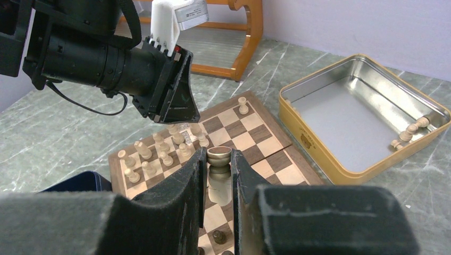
Find the depth of the metal tin at (350, 106). Answer: It's roughly 41.7 cm from the lens.
Find the depth of the board. Answer: It's roughly 38.9 cm from the lens.
Judging by the image, how wide do you think the metal tin at (350, 106) is? Answer: My estimate is 19.7 cm.
